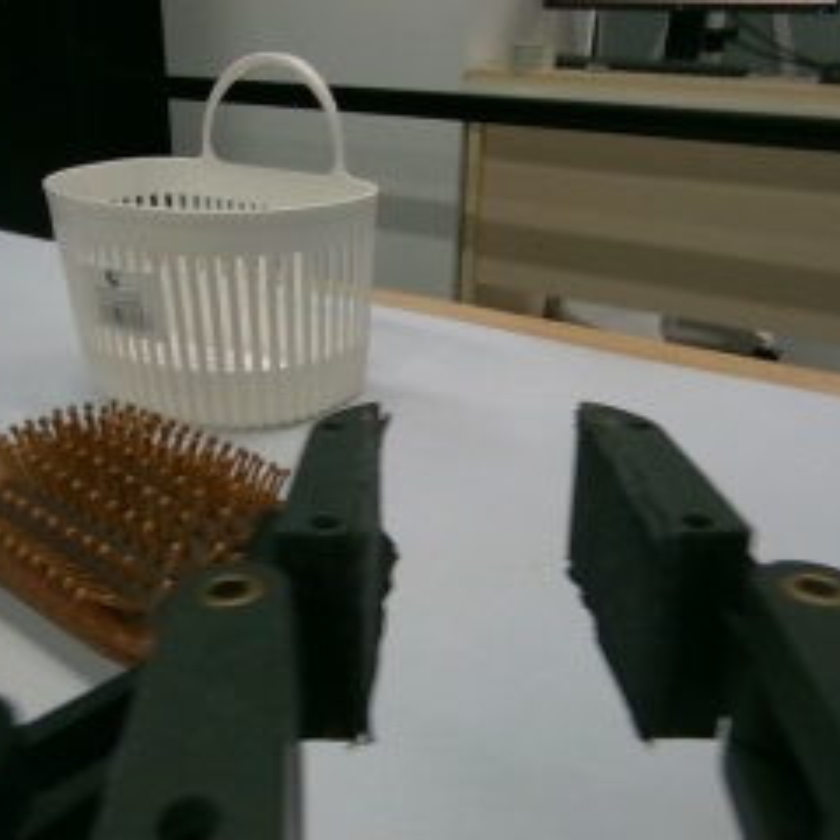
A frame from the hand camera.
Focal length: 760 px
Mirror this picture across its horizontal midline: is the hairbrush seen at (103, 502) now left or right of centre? Left.
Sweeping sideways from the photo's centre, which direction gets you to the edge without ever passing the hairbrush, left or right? Right.
